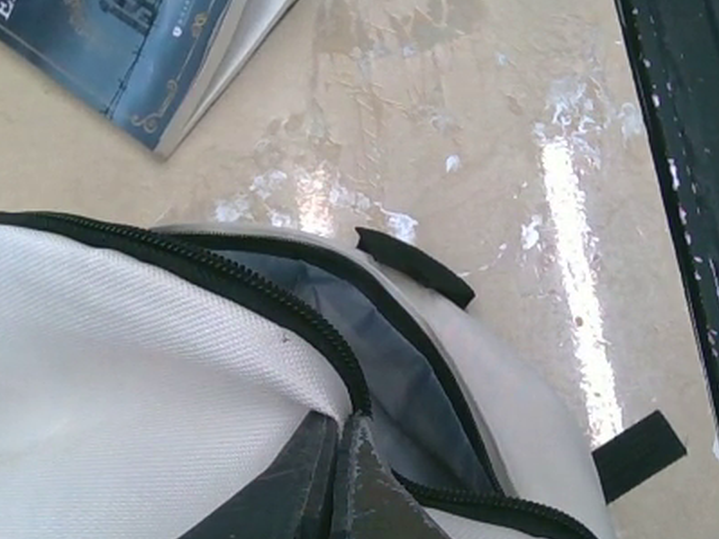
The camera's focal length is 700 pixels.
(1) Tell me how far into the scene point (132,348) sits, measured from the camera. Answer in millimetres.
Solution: 156 millimetres
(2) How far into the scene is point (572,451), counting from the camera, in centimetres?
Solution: 32.2 centimetres
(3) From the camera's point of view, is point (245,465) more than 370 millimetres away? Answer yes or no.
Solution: no
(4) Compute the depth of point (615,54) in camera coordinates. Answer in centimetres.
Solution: 40.2 centimetres
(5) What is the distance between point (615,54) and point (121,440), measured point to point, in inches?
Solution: 13.8 inches
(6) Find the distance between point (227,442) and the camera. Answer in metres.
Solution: 0.151 metres
